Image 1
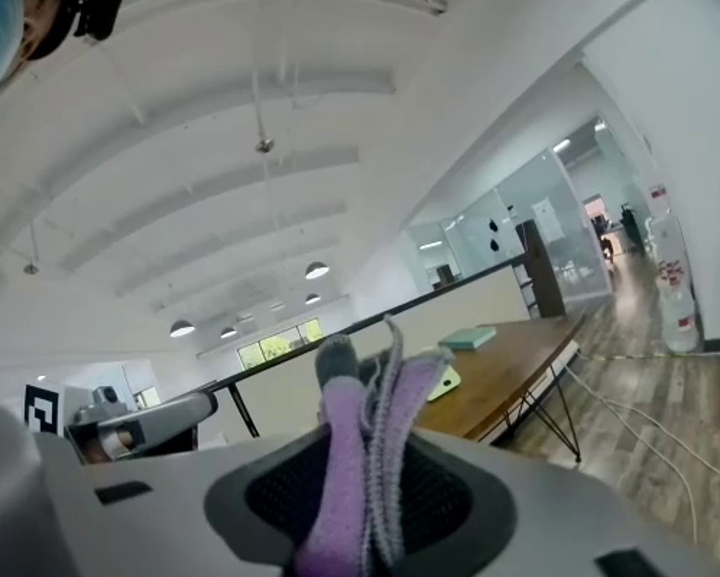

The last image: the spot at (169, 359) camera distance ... 4.71 metres
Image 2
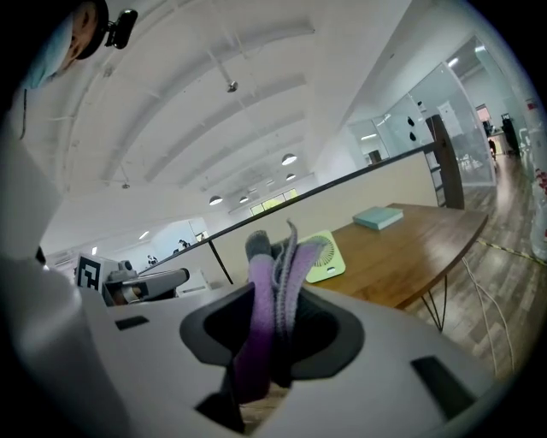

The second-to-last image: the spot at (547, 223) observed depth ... 2.82 metres
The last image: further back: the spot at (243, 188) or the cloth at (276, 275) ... The spot at (243, 188)
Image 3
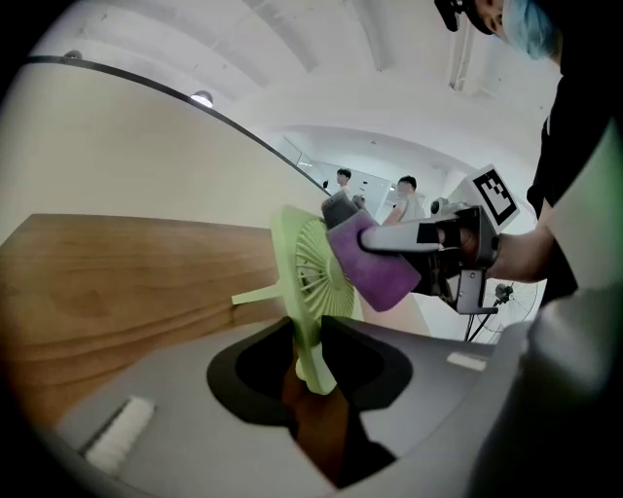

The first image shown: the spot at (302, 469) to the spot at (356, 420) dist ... 0.03 metres
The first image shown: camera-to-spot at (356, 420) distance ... 0.09 metres
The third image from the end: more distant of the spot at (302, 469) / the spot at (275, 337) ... The spot at (275, 337)
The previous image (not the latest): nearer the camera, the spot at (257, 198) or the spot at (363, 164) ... The spot at (363, 164)
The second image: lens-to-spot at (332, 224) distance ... 0.75 metres
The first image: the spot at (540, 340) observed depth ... 0.61 metres
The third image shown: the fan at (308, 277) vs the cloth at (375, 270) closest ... The fan
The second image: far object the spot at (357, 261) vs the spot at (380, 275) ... The spot at (357, 261)
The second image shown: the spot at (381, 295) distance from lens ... 0.22 metres
